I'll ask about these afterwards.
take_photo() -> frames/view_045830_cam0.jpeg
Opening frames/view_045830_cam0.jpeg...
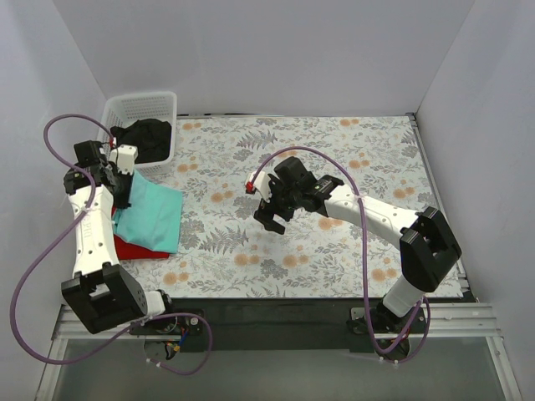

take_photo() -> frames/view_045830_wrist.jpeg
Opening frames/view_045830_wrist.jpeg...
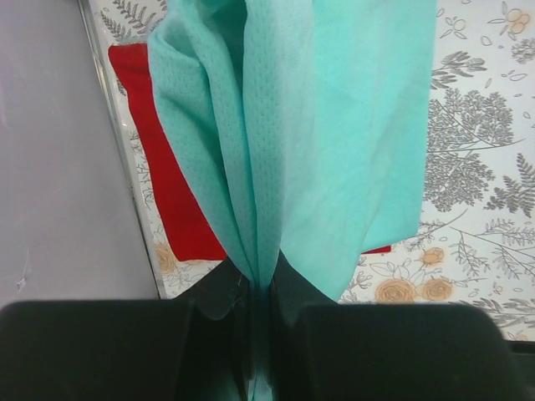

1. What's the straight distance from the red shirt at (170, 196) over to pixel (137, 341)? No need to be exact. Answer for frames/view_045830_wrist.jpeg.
0.30 m.
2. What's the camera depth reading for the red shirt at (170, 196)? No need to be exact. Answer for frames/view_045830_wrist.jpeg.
0.32 m.
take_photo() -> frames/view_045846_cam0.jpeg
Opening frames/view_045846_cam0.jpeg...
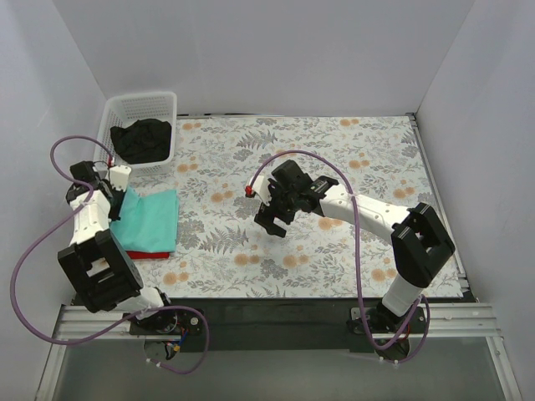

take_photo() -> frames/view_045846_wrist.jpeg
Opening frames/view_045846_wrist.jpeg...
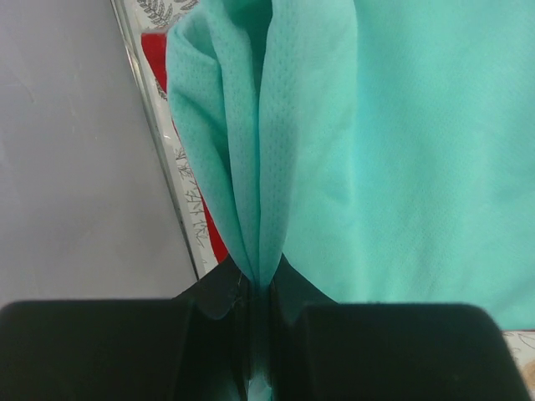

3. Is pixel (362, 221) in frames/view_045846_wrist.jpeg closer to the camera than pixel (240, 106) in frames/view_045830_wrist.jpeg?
No.
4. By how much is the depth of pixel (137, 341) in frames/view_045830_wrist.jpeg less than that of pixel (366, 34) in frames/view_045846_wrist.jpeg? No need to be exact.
0.12 m.
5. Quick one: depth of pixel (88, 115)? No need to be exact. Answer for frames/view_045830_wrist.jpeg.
0.32 m.
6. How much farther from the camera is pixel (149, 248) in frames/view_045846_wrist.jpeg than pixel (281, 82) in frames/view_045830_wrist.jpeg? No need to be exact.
0.19 m.
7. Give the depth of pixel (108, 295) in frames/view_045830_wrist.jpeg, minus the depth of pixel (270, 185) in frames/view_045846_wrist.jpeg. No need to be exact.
0.24 m.
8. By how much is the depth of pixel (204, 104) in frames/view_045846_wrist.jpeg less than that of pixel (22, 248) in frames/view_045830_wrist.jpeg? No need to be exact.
0.15 m.
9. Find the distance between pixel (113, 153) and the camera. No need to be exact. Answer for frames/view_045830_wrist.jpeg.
0.36 m.
